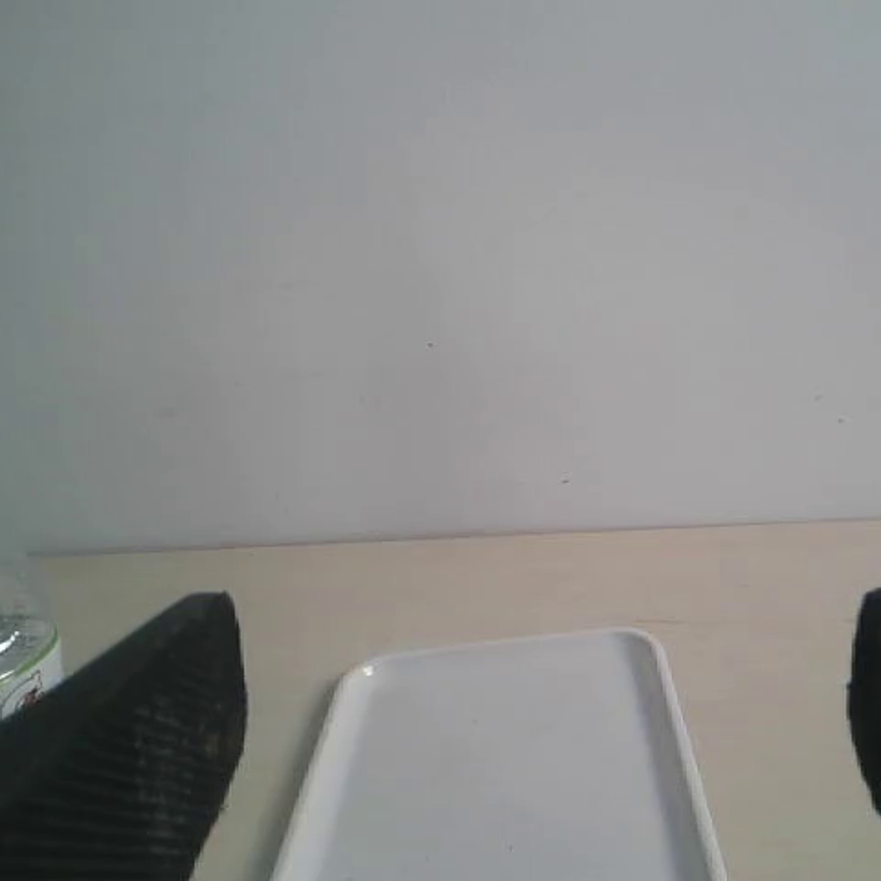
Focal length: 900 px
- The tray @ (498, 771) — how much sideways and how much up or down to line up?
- 0.020 m left; 0.261 m down
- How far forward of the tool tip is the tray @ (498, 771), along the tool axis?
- Approximately 0.266 m
